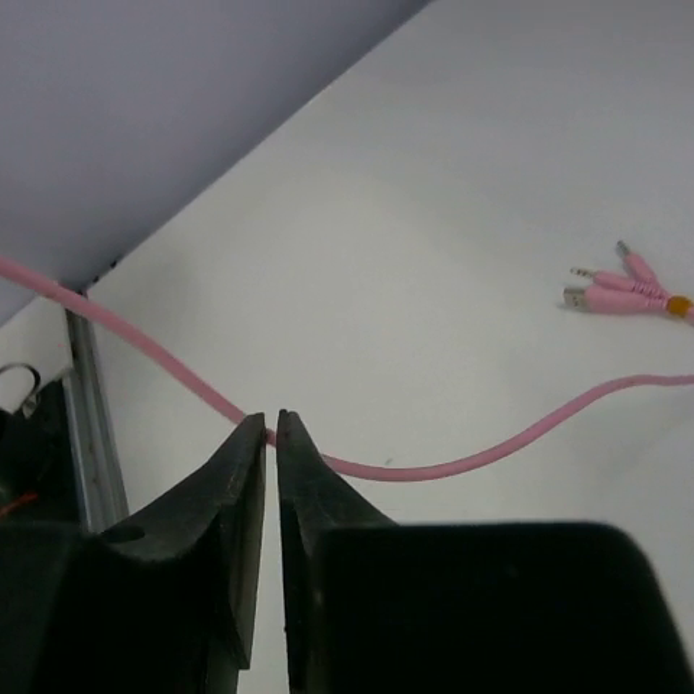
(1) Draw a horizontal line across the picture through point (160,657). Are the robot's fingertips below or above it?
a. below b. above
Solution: b. above
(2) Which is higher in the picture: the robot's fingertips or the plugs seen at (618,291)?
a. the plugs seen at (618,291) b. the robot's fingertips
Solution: a. the plugs seen at (618,291)
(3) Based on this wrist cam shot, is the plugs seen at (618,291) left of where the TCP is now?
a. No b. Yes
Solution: a. No
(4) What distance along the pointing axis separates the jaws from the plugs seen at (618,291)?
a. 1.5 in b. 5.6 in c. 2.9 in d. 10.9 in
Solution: b. 5.6 in
